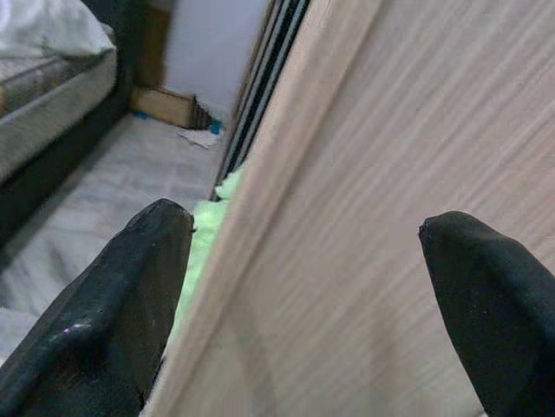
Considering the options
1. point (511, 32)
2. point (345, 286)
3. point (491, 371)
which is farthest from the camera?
point (345, 286)

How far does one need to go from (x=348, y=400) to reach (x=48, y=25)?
106.7cm

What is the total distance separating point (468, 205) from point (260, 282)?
0.095 meters

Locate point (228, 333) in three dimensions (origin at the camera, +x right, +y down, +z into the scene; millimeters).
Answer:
(-26, 68, 191)

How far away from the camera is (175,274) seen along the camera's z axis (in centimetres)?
8.7

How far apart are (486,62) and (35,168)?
1.074m

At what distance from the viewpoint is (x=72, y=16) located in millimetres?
926

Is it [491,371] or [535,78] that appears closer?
[491,371]

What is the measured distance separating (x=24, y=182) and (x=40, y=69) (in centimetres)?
27.8

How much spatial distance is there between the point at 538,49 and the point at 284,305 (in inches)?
5.56

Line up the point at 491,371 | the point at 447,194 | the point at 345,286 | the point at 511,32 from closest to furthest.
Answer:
the point at 491,371 < the point at 511,32 < the point at 447,194 < the point at 345,286

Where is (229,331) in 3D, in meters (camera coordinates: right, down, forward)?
(-0.025, 0.066, 0.190)

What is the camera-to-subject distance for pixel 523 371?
2.44 inches

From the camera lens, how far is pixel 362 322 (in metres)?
0.182

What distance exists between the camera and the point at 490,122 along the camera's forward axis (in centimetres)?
12.0

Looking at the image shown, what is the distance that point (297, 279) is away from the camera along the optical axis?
166 millimetres

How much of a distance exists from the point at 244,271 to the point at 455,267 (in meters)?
0.099

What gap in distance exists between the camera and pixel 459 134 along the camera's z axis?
0.402ft

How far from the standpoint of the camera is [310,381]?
21.4 cm

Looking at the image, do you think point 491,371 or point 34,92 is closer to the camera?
point 491,371

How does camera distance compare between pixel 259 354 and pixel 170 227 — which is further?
pixel 259 354

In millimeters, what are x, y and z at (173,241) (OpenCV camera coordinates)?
(-24, 8, 85)

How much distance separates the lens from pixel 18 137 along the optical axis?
82.6 centimetres
